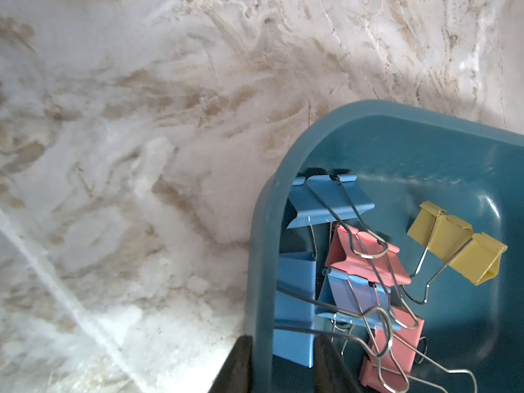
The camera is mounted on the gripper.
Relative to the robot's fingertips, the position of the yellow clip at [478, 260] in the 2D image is higher.
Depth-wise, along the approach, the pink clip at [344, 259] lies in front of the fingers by 5 centimetres.
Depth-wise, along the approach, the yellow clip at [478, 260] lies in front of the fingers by 5 centimetres.
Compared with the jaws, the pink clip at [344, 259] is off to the right.
